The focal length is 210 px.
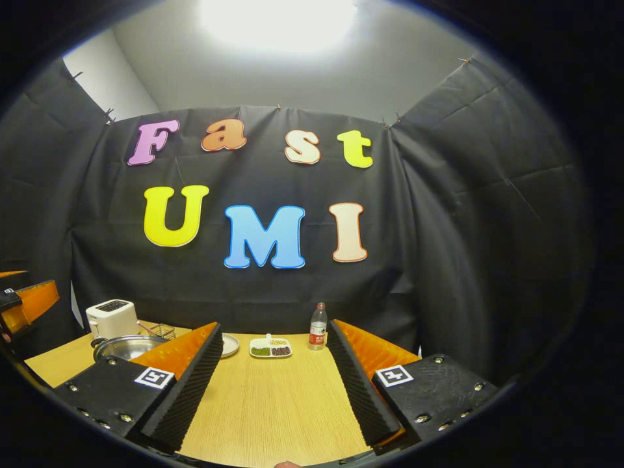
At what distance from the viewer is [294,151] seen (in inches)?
37.86

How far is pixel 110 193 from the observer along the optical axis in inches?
25.59

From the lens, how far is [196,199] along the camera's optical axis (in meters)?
0.82

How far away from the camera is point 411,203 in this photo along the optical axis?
95.2 cm

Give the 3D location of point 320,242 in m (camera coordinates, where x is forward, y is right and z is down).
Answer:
(0.922, 0.037, 0.040)

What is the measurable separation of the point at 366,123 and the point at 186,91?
7.199ft

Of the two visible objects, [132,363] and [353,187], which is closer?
[132,363]

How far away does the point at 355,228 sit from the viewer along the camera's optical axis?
95.4 centimetres

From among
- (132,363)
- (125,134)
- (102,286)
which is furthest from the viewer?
(125,134)

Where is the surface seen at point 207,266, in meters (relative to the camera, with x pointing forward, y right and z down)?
(0.813, -0.448, 0.163)

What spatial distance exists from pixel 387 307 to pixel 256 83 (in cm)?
255.5

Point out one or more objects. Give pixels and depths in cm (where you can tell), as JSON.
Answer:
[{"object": "white toaster", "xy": [112, 317], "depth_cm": 40.9}, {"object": "plastic bottle", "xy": [317, 335], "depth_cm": 70.4}, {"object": "pot", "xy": [123, 348]}, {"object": "small plate", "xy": [228, 344], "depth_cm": 67.1}, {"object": "divided dish", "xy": [272, 349], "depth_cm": 66.6}, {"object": "wooden table", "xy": [272, 403]}]

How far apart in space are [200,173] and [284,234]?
520 millimetres

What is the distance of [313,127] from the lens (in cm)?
101.8

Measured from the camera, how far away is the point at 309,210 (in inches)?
36.59

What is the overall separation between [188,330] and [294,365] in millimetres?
531

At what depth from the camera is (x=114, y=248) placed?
2.105 ft

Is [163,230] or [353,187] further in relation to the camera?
[353,187]
